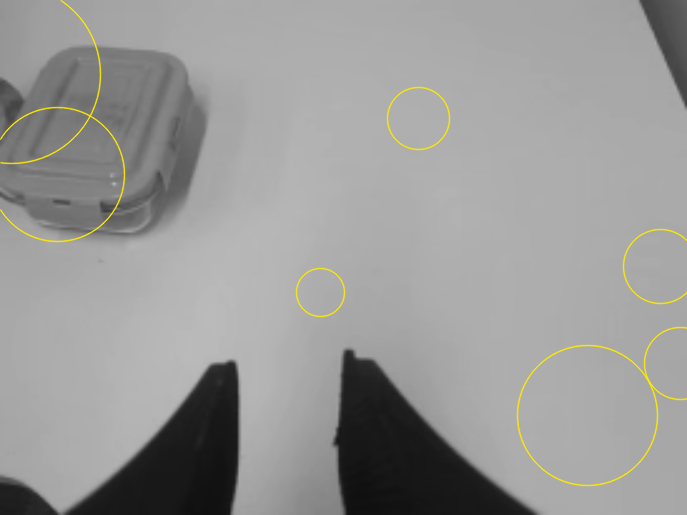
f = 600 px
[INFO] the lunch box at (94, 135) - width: 10.5 cm
